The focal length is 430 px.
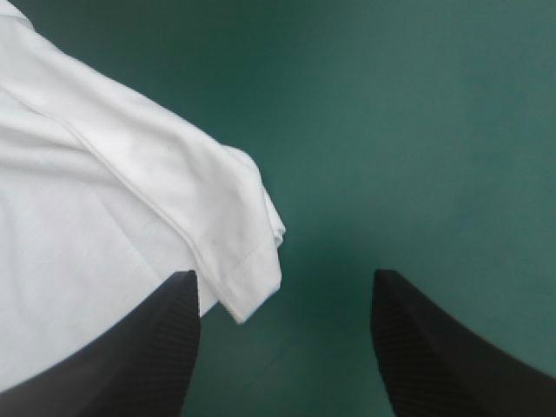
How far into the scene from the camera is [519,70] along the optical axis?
0.774 ft

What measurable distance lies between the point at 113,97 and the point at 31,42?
2.59 inches

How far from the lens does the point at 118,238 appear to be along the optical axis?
25.0 centimetres

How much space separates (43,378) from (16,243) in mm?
220

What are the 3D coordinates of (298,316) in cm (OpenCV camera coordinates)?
(1.1, 6.9, 23.1)

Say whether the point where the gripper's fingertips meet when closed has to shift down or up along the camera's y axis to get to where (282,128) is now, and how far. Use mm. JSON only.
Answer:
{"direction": "up", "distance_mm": 67}

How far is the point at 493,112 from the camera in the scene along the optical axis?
0.234m

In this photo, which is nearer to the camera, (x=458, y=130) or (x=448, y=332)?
(x=448, y=332)

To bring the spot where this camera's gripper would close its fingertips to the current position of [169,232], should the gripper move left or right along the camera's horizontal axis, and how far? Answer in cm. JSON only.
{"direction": "left", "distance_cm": 6.3}

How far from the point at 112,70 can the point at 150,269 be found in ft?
0.407

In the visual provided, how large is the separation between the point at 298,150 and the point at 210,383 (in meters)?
0.136

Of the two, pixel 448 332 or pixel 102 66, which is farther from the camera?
pixel 102 66

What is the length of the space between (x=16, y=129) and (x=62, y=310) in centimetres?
11.1

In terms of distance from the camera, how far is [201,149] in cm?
24.2

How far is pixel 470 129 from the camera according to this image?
0.234m

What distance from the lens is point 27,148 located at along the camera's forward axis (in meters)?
0.261

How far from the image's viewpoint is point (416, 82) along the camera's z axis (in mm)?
242

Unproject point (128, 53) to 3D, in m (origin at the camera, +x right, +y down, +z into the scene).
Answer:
(-0.092, -0.083, 0.266)

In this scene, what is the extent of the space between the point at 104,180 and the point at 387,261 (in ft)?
0.554

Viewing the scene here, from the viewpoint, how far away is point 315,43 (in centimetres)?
25.3

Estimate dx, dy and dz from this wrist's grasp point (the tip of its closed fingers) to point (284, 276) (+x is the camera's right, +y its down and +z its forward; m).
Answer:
(0.003, 0.016, 0.113)

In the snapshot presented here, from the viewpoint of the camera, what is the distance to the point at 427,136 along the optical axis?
237 mm

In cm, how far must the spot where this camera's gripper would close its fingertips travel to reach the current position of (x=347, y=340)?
12.1

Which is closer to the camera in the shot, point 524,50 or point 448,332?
point 448,332

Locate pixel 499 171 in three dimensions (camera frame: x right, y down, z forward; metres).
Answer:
(0.118, -0.009, 0.229)
